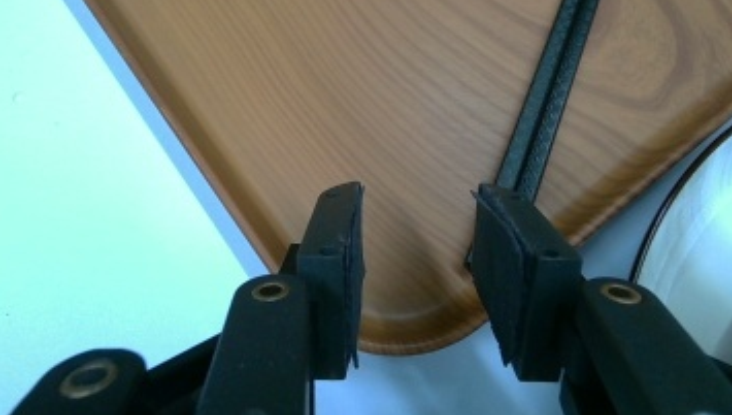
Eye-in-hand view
- What depth does the camera see the spot at (454,354) at in millimetres? No need to be exact. Reply in plain English.
- The spot at (454,354) is at a depth of 122 millimetres.
- Let me know the depth of the spot at (405,114). (Unit: millimetres) No need to be exact. Reply in plain English.
- The estimated depth of the spot at (405,114) from the camera is 138 millimetres.
- Q: distance between the spot at (213,110) and the spot at (722,188) in millimetres? No need to be exact. Reply in plain English.
- The estimated distance from the spot at (722,188) to the spot at (213,110) is 147 millimetres.
- What's the camera depth reading for the spot at (722,188) in millimetres? No need to be exact. Reply in plain English.
- In camera coordinates, the spot at (722,188) has a depth of 116 millimetres.
- Estimate how far from the lens the spot at (213,110) is. (Unit: millimetres) No need to be exact. Reply in plain English.
- The spot at (213,110) has a depth from the camera of 141 millimetres.
- What's the depth to the spot at (163,116) in millimetres? No need to be exact. Reply in plain English.
- Relative to the camera, the spot at (163,116) sits at a depth of 132 millimetres.
- Between the spot at (388,310) and the spot at (405,114), how far is it in millimetres? No need to be exact. Reply in plain English.
- The distance from the spot at (405,114) to the spot at (388,310) is 59 millimetres.
